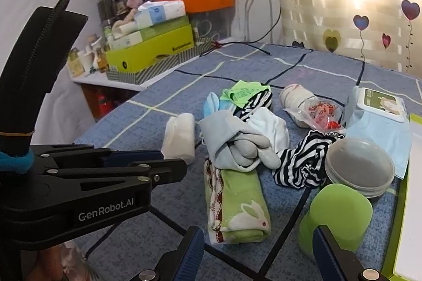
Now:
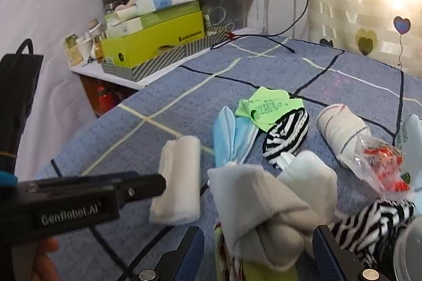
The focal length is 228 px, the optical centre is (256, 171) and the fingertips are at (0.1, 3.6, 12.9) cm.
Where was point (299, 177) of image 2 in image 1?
[259, 123]
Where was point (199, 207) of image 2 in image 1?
[194, 154]
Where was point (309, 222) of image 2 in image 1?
[263, 141]
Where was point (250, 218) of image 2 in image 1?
[223, 137]
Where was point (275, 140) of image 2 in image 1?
[246, 110]
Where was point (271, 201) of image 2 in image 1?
[236, 126]
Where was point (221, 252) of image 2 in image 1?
[207, 170]
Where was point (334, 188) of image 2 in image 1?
[284, 129]
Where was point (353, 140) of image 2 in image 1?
[302, 105]
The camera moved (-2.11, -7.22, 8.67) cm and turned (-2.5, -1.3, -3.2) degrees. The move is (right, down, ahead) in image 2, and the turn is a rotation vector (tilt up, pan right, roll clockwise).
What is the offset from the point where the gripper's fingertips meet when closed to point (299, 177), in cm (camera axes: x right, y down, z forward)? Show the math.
Same point in image 1: (259, 123)
Lens distortion: small
With the camera's turn undone = (259, 123) rotated by (2.5, 1.3, 3.2) degrees = (267, 113)
Shift in y = 113 - 177 = -64 px
Pixels from centre = 113 - 171 = -58 px
Depth = (focal length · move down - pixels from centre · move ahead) / shift = (228 · (-7.22) - (-58) · 8.67) / (-64) = (-1646.16 - (-502.86)) / (-64) = -1143.3 / (-64) = 17.9 cm
Right of the camera = (x - centre x) · depth / focal length = (299 - 256) · 17.9 / 228 = 3.4 cm
Down from the camera = (y - centre y) · depth / focal length = (177 - 171) · 17.9 / 228 = 0.5 cm
From the fingertips = (right, down, depth) - fingertips = (3.4, 0.5, 17.9) - (0.1, 3.6, 12.9) = (3.3, -3.1, 5.0) cm
Between the fingers? no
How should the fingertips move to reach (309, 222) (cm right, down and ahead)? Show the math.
Same point in image 1: (263, 141)
Lens distortion: small
With the camera's turn undone = (263, 141) rotated by (2.5, 1.3, 3.2) degrees = (270, 131)
Shift in y = 131 - 222 = -91 px
Pixels from centre = 131 - 171 = -40 px
Depth = (focal length · move down - pixels from centre · move ahead) / shift = (228 · (-7.22) - (-40) · 8.67) / (-91) = (-1646.16 - (-346.8)) / (-91) = -1299.36 / (-91) = 14.3 cm
Right of the camera ≈ 3.5 cm
Down from the camera ≈ 3.4 cm
From the fingertips = (right, down, depth) - fingertips = (3.5, 3.4, 14.3) - (0.1, 3.6, 12.9) = (3.4, -0.2, 1.4) cm
Between the fingers? maybe
